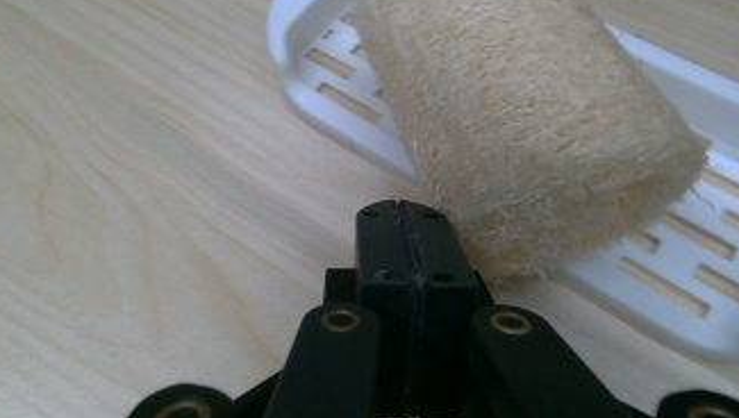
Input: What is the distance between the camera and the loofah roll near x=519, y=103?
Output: 94mm
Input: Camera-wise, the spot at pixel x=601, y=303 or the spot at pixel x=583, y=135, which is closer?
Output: The spot at pixel x=583, y=135
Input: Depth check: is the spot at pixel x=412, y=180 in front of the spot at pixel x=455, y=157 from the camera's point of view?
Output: Nope
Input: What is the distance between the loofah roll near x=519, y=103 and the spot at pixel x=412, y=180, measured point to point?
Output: 46mm
